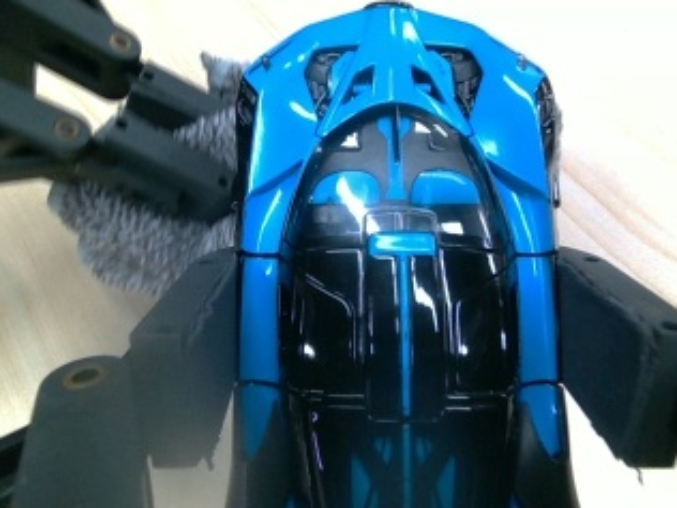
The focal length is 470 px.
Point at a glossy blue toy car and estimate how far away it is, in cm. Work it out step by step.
Position in the image: (399, 114)
Endpoints: (241, 254), (553, 254)
Size in the image = 553 - 241 = 312 px
Actual size ~ 5.5 cm
Distance = focal length * actual size / size in the image = 470 * 5.5 / 312 = 8.3 cm
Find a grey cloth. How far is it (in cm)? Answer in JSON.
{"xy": [138, 245], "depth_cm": 13.1}
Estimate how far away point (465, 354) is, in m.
0.079
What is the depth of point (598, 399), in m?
0.074
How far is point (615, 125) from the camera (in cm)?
20.5
